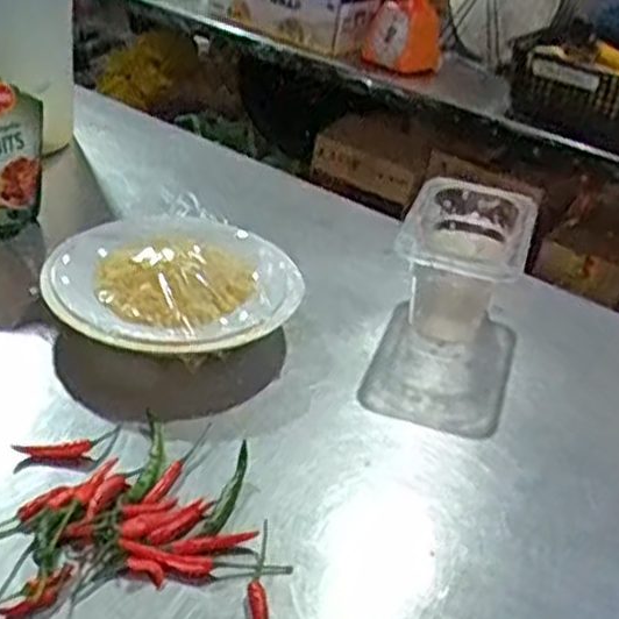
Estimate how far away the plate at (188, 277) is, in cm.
78.0
